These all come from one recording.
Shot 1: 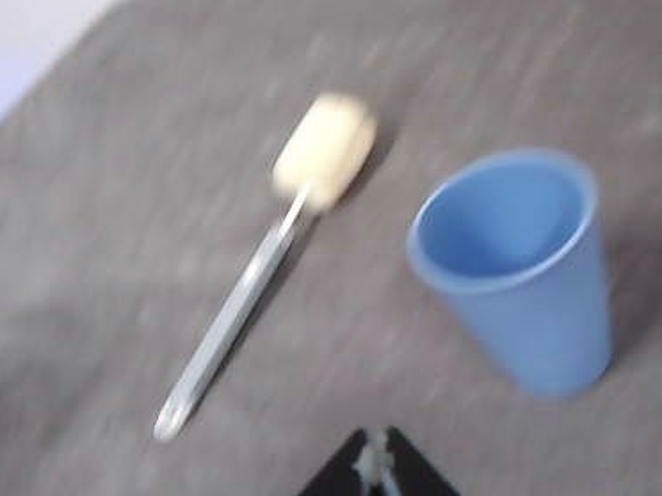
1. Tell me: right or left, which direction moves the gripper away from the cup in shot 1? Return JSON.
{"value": "left"}
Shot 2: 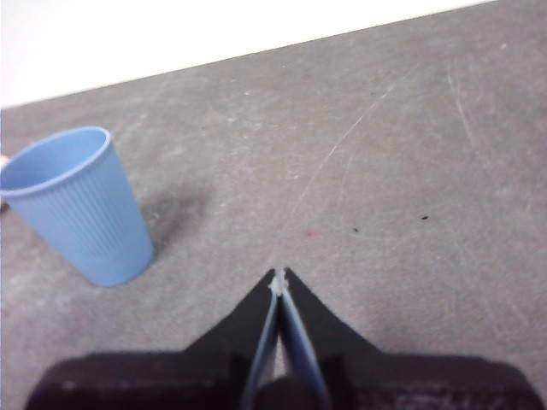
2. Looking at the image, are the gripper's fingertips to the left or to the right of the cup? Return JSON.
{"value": "right"}
